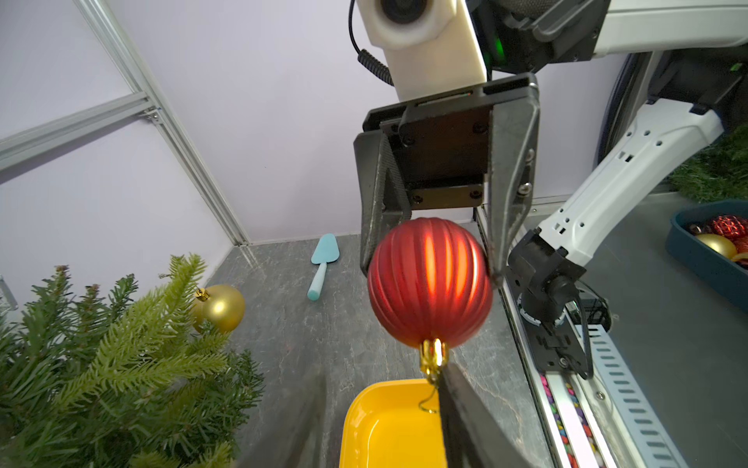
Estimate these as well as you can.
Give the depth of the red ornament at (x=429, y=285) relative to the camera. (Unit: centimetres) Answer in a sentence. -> The range from the camera to the red ornament at (x=429, y=285) is 9.4 centimetres.
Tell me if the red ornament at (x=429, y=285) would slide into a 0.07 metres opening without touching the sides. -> Yes.
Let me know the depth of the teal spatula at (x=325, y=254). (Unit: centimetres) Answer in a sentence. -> The teal spatula at (x=325, y=254) is at a depth of 66.7 centimetres.
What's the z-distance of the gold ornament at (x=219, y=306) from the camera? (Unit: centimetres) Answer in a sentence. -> The camera sees the gold ornament at (x=219, y=306) at a depth of 30.3 centimetres.
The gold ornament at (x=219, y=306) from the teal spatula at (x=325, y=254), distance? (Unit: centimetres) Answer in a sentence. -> A string stretched from the gold ornament at (x=219, y=306) to the teal spatula at (x=325, y=254) would measure 36.8 centimetres.
